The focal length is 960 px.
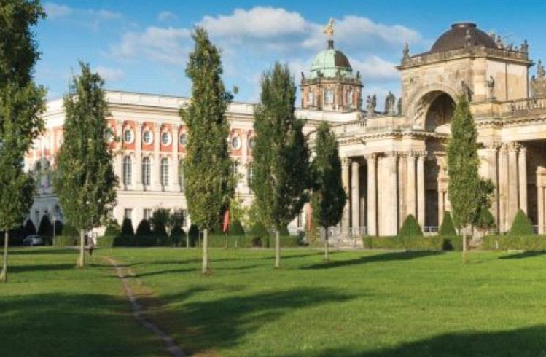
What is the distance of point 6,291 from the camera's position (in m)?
28.5

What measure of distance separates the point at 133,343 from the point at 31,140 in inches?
806

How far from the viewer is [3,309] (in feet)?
74.2

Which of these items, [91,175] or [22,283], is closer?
[22,283]

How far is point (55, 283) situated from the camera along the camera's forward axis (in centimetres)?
3220

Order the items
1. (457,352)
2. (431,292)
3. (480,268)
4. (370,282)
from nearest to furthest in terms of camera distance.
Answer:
1. (457,352)
2. (431,292)
3. (370,282)
4. (480,268)

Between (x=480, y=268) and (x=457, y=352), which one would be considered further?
(x=480, y=268)

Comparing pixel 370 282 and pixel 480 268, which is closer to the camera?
pixel 370 282

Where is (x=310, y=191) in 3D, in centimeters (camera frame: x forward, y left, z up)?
(4915, -194, -65)

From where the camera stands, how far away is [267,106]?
4252cm

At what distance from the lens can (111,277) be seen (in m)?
37.5

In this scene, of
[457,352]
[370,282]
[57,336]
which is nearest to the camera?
[457,352]

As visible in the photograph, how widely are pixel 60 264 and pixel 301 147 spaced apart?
13.2 meters

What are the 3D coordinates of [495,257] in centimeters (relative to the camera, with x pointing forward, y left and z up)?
(4946, -1146, -408)

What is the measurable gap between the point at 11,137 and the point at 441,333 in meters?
21.7

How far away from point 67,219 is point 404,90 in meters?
41.0

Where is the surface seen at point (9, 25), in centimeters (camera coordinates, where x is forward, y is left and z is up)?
(3915, 1072, 625)

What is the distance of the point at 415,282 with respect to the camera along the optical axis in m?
30.1

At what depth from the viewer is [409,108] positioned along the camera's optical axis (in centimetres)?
7744

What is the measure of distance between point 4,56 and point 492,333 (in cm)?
2868

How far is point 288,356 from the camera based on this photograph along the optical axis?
1485 cm

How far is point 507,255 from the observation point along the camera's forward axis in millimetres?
52052

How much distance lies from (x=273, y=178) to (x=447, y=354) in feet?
92.2
